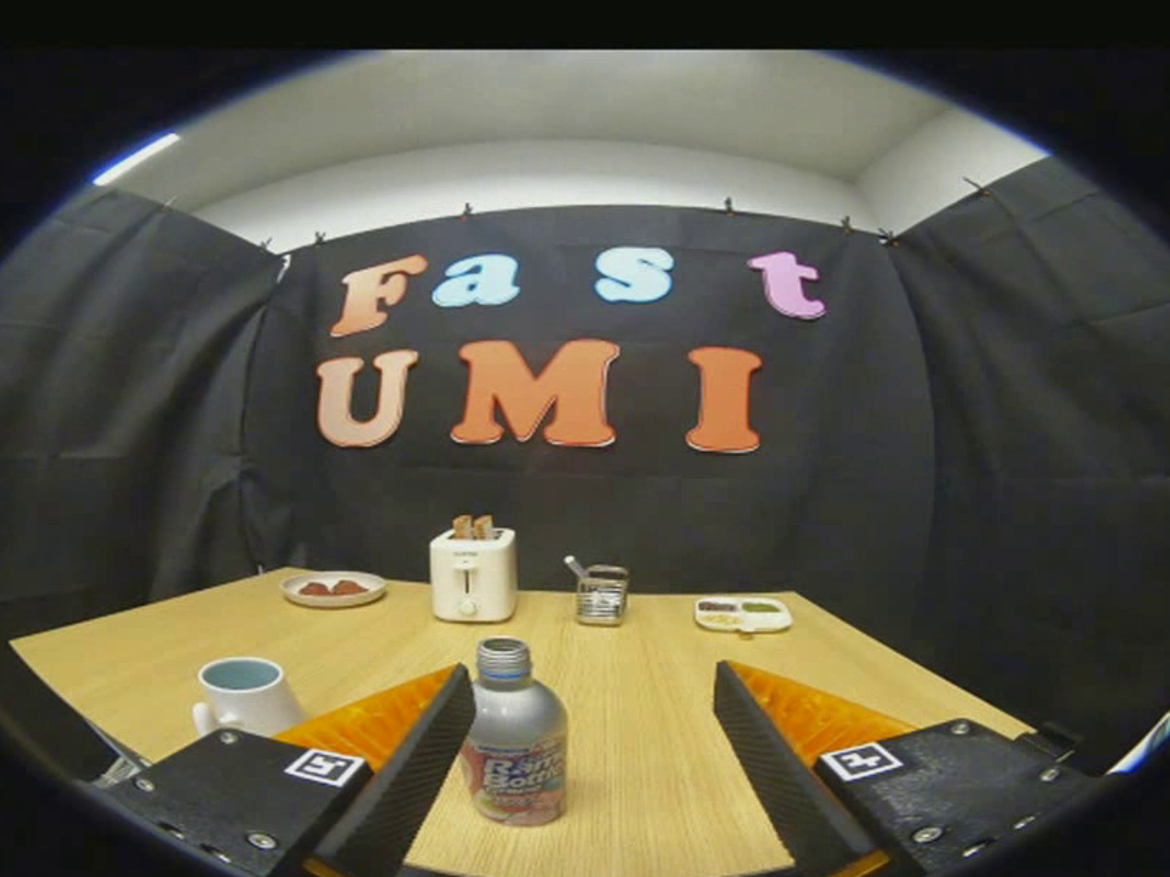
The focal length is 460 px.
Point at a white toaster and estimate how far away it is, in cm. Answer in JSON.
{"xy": [473, 574], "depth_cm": 78.4}
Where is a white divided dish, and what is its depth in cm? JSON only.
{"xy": [742, 614], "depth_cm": 77.6}
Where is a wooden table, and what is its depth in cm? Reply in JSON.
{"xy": [638, 751], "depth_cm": 37.7}
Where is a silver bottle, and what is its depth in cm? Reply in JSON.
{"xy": [513, 735], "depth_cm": 23.3}
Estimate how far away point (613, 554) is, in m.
1.023
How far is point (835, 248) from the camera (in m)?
0.957
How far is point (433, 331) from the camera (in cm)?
107.3
